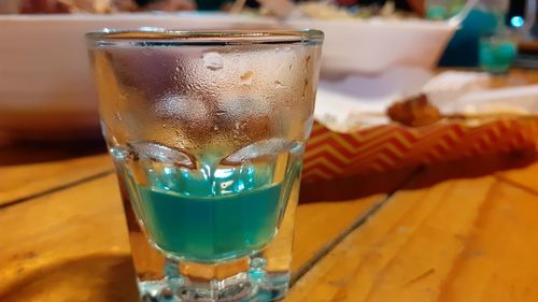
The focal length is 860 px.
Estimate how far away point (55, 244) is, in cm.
22.3
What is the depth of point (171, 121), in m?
0.182
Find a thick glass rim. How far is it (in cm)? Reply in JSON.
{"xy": [200, 37], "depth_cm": 17.5}
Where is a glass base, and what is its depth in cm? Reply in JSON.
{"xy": [215, 284], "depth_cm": 19.0}
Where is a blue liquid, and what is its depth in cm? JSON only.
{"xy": [209, 206], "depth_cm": 18.8}
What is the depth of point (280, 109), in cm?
18.8
